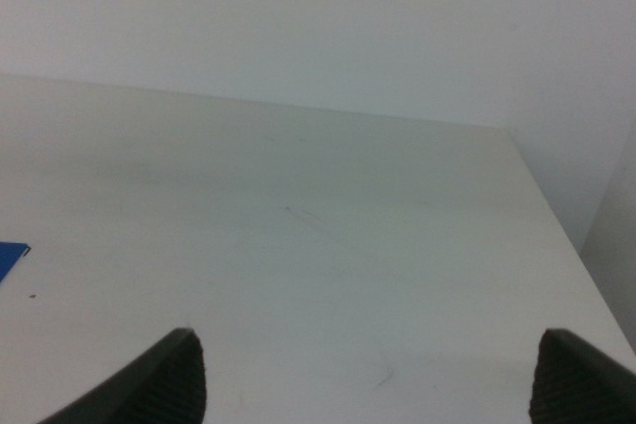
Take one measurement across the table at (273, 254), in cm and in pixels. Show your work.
Actual size ~ 39.7 cm
Edges: (27, 254), (577, 254)
Size in pixels = 577 - 27 = 550 px
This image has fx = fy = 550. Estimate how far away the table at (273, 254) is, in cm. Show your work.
Distance from the camera = focal length * actual size / size in pixels = 550 * 39.7 / 550 = 39.7 cm
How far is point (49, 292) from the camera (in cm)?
33.1
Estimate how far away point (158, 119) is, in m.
0.56
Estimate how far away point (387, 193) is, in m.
0.48
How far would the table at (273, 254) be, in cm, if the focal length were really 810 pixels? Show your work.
Distance from the camera = focal length * actual size / size in pixels = 810 * 39.7 / 550 = 58.5 cm
